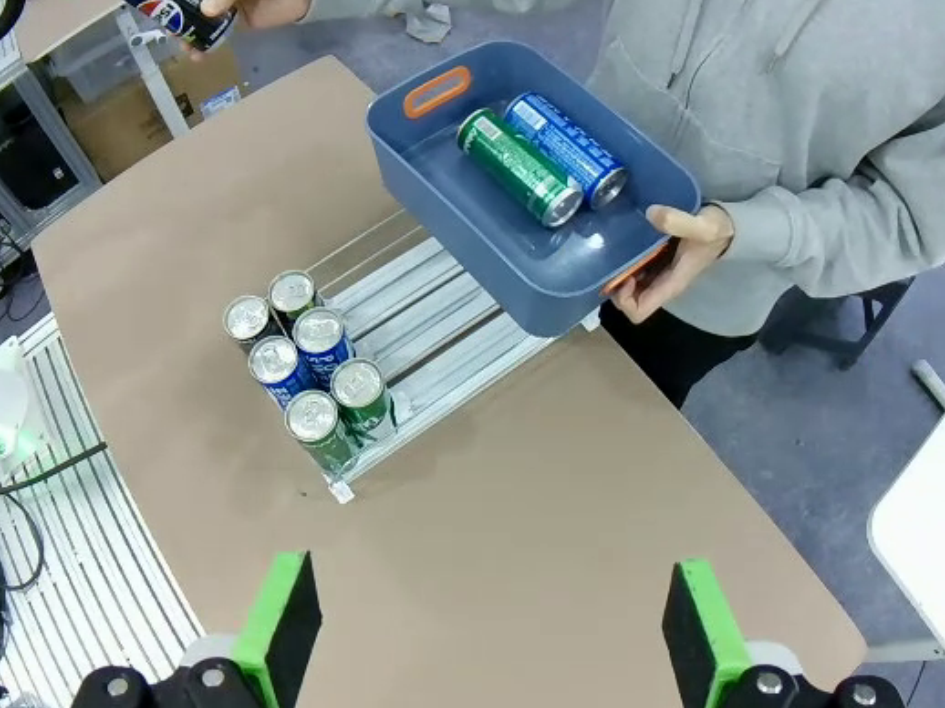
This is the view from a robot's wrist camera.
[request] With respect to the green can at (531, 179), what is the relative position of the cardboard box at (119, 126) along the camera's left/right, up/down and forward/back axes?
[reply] left 1219mm, then up 657mm, then forward 1209mm
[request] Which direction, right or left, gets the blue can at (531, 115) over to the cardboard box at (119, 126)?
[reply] left
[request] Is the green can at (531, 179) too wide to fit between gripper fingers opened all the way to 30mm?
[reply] yep
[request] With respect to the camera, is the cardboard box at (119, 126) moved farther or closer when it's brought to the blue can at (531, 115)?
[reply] closer
